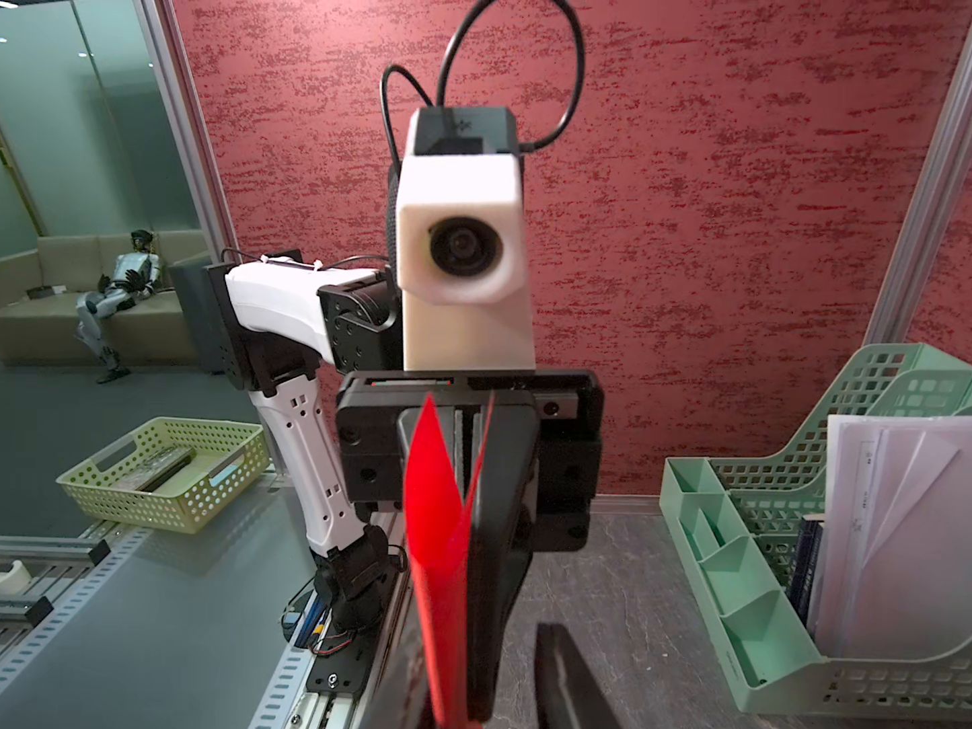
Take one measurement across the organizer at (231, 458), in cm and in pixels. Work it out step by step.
True size ≈ 32.4 cm
Edge pixels: (71, 468), (253, 480)
Size in pixels = √((253 − 71)² + (480 − 468)²) = 182 px
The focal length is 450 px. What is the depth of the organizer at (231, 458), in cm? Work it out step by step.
Depth = focal length × true size / size in pixels = 450 × 32.4 / 182 = 80.1 cm
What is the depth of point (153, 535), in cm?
78.2
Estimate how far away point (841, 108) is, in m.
0.578
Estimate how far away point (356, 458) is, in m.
0.171
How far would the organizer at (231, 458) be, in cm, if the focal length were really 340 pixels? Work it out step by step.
Depth = focal length × true size / size in pixels = 340 × 32.4 / 182 = 60.5 cm
